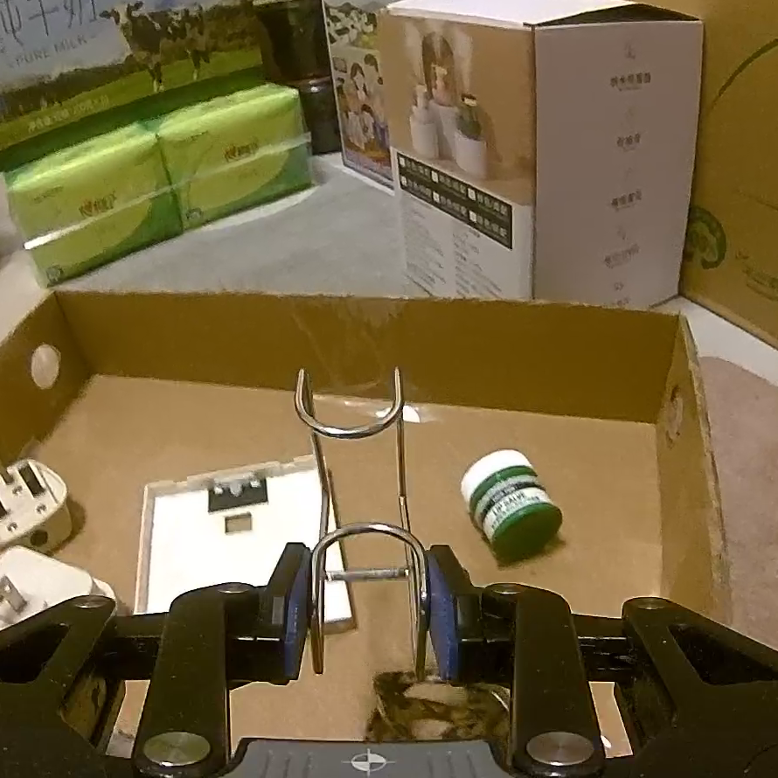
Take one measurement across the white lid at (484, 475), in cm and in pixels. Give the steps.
Real span ≈ 2.8 cm
Edges: (462, 489), (522, 453)
Span in pixels = √((522 - 462)² + (489 - 453)²) = 70 px
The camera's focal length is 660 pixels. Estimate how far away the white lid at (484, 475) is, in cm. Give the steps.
Distance = focal length × real span / span in pixels = 660 × 2.8 / 70 = 26.4 cm
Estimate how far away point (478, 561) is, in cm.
25.5
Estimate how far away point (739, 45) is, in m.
0.27
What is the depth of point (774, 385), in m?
0.31
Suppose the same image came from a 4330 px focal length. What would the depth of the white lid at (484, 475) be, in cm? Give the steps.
Distance = focal length × real span / span in pixels = 4330 × 2.8 / 70 = 173.2 cm
